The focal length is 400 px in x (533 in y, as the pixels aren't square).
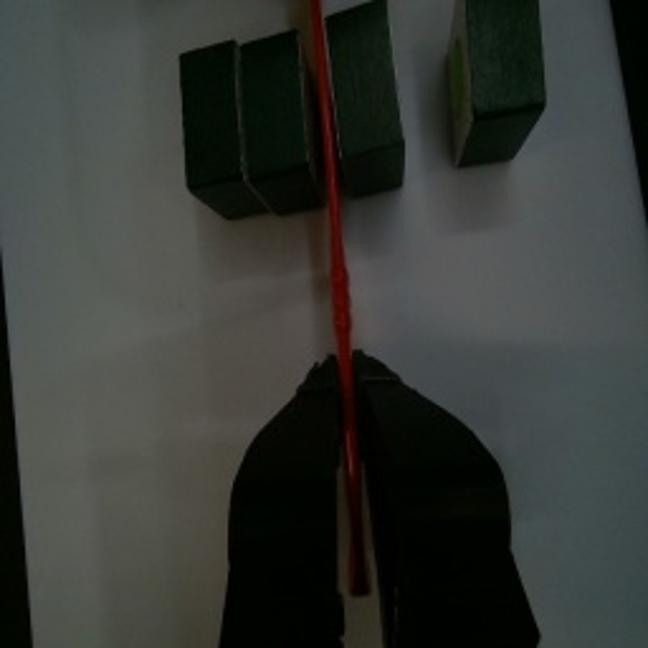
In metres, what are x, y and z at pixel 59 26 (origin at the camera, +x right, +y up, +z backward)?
(-0.122, 0.102, -0.179)

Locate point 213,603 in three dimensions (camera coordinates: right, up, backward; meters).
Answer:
(-0.046, -0.085, -0.159)

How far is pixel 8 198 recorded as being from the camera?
7.21 inches

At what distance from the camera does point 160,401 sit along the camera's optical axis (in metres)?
0.165

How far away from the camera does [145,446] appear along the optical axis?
166mm

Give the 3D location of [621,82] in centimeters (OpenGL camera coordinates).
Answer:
(10.4, 6.4, -13.9)

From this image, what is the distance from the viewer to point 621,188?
13.8 cm

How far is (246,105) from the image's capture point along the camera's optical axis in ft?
0.405

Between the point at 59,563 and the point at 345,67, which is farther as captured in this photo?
the point at 59,563

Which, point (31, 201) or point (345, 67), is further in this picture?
point (31, 201)

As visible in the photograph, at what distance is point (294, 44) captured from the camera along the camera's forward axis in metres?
0.121

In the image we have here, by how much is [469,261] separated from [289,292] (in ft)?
0.225

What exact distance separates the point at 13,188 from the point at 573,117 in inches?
9.37

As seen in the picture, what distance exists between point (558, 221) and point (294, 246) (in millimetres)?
97

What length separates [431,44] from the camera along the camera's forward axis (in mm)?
150

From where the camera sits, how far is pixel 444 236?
0.147 m

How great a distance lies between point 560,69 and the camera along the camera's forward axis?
142 mm

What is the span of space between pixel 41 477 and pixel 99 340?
54 millimetres

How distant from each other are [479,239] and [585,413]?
59 mm
